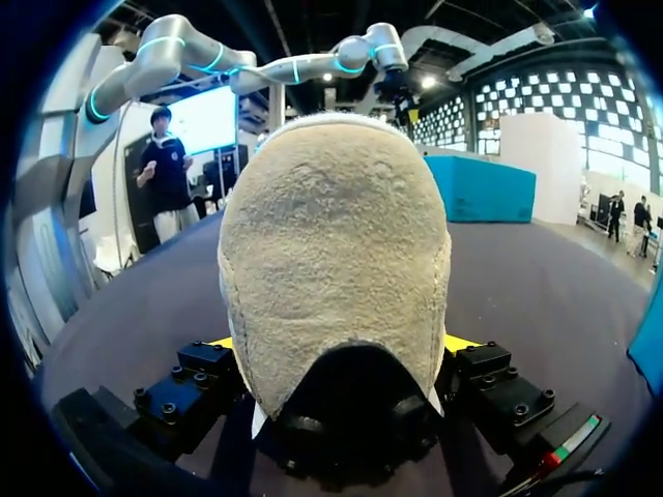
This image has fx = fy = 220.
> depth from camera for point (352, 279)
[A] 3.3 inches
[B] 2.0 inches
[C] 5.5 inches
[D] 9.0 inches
B
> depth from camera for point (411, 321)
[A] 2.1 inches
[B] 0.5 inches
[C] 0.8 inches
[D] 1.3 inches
A
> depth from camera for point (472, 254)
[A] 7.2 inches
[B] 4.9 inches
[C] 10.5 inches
C
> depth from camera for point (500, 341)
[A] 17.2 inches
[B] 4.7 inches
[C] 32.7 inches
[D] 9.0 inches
B
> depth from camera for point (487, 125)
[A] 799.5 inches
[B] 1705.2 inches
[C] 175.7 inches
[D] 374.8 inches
C
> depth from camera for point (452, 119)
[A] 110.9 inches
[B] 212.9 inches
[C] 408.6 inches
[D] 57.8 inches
B
